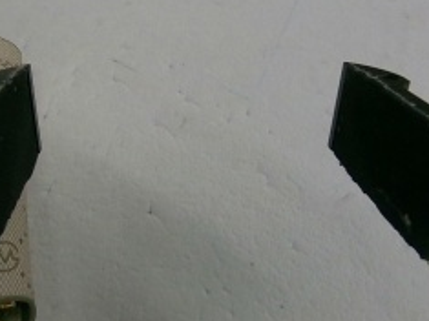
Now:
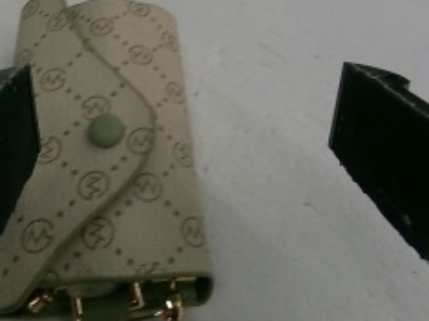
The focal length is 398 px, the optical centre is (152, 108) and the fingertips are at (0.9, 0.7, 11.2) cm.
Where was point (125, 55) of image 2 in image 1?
out of view
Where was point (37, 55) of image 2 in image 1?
out of view
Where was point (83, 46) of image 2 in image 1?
out of view
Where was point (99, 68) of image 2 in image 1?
out of view
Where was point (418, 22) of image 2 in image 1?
[271, 24]
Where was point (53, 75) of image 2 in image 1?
out of view
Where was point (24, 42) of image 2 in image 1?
out of view
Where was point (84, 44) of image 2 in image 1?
out of view
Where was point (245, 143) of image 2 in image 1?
[91, 159]
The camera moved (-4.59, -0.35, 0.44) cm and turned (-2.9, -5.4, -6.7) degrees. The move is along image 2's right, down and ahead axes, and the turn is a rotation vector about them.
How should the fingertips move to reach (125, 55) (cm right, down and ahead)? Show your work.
Match in image 1: out of view, so can't triangulate
Depth ≈ 13.5 cm
Right of the camera = (x - centre x) * depth / focal length = (125 - 152) * 13.5 / 398 = -0.9 cm
Down from the camera = (y - centre y) * depth / focal length = (55 - 108) * 13.5 / 398 = -1.8 cm
Offset = (right, down, depth) - fingertips = (-0.9, -1.8, 13.5) - (0.9, 0.7, 11.2) = (-1.8, -2.5, 2.3) cm
Between the fingers? no
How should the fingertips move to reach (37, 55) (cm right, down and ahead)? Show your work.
Match in image 1: out of view, so can't triangulate
Depth ≈ 13.0 cm
Right of the camera = (x - centre x) * depth / focal length = (37 - 152) * 13.0 / 398 = -3.8 cm
Down from the camera = (y - centre y) * depth / focal length = (55 - 108) * 13.0 / 398 = -1.7 cm
Offset = (right, down, depth) - fingertips = (-3.8, -1.7, 13.0) - (0.9, 0.7, 11.2) = (-4.7, -2.4, 1.8) cm
Between the fingers? no
